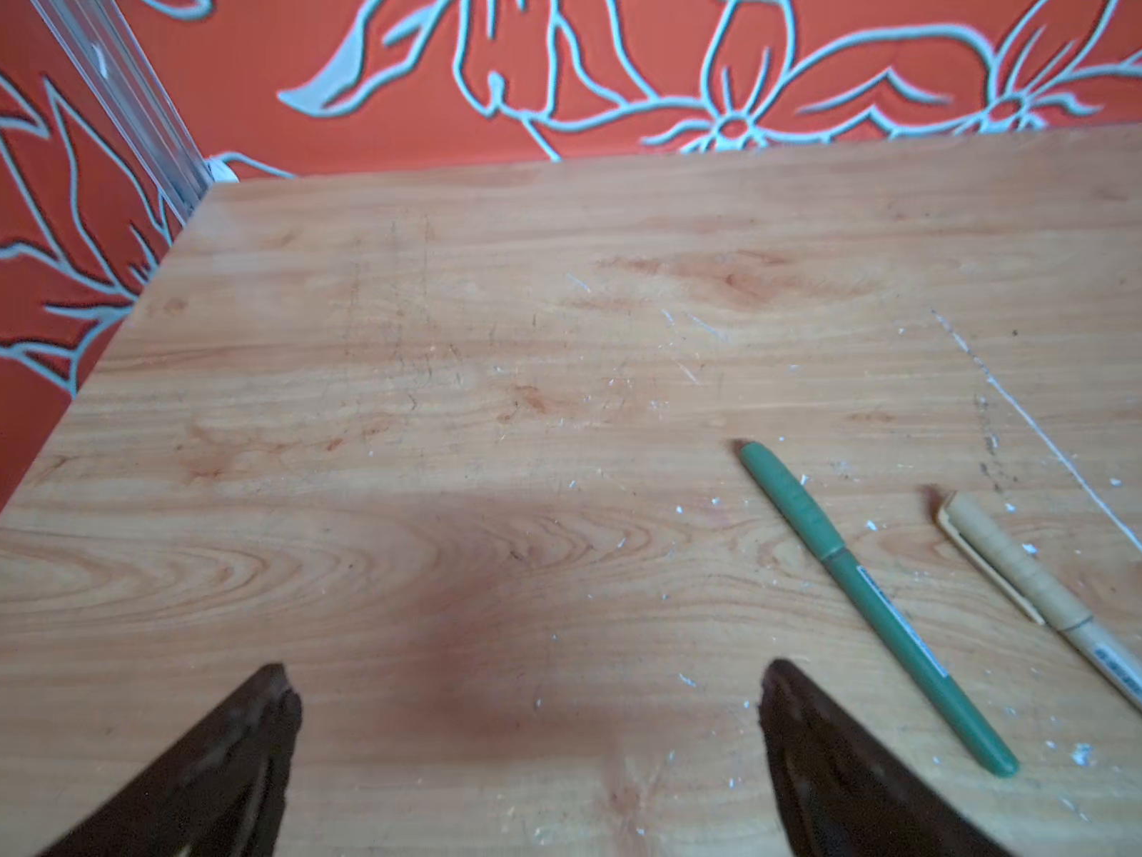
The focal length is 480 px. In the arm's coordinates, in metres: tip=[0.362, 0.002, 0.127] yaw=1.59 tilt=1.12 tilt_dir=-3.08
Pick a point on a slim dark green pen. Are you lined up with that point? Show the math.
Slim dark green pen: pixel (802, 513)
Where the gripper would land if lowered vertically: (542, 749)
Gap right in the image ≈ 0.124 m
Gap up in the image ≈ 0.082 m
Image right, in the arm's axes = (cos(yaw), sin(yaw)) = (cos(1.59), sin(1.59)) = (-0.019, 1.000)
Image up, in the arm's axes = (-sin(yaw), cos(yaw)) = (-1.000, -0.019)
Move = gap right × image right + gap up × image up = 0.124 × (-0.019, 1.000) + 0.082 × (-1.000, -0.019) = (-0.084, 0.122) m
Goal = tip + move = (0.362, 0.002) + (-0.084, 0.122) = (0.278, 0.124) m
Distance to move = √((-0.084)² + 0.122²) = 0.148 m
Lined up (within 0.02 m)? 0.148 ≥ 0.02, so no
